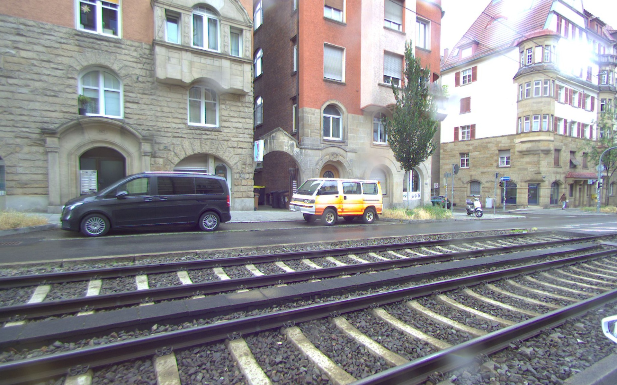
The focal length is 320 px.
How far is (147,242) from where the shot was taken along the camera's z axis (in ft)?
31.8

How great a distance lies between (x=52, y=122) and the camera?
12117mm

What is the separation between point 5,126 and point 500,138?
39534 millimetres

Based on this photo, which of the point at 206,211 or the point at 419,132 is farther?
the point at 419,132

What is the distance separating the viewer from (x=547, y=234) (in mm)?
12324

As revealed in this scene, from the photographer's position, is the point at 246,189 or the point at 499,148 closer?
the point at 246,189

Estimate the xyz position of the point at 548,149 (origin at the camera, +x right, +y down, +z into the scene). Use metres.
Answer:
(24.72, -4.48, 32.88)

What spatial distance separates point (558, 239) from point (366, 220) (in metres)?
6.90

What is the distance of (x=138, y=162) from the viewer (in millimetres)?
13657

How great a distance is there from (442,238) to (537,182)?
98.9 feet

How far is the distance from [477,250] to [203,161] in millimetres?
12437

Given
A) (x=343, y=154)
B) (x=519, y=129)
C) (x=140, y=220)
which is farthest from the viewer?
(x=519, y=129)

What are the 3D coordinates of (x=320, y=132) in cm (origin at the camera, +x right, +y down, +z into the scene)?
(59, -348, 1845)

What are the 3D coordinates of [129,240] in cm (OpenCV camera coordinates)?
(-535, 130, 932)

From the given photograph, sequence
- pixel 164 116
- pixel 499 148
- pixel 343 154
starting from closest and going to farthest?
pixel 164 116 → pixel 343 154 → pixel 499 148

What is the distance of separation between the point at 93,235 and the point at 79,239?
49cm

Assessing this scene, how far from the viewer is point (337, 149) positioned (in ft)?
62.5

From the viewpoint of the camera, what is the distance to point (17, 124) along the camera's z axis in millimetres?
11633

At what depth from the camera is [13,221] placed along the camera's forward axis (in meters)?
9.23

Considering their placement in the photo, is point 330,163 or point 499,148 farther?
point 499,148

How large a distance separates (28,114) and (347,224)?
12845 millimetres

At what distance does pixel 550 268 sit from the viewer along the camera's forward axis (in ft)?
22.6

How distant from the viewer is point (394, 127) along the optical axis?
16449 millimetres
